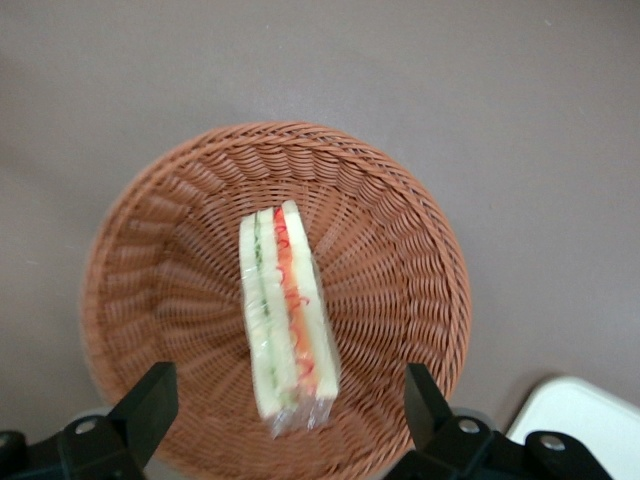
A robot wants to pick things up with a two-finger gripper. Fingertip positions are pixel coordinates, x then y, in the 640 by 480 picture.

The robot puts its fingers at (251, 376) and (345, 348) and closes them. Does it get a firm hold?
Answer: Yes

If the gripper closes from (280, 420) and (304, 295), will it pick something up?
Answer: No

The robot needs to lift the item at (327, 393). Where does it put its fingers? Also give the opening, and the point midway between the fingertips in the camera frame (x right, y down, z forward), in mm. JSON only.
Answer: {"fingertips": [[224, 342], [354, 315]], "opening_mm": 87, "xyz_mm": [-22, 55, 253]}

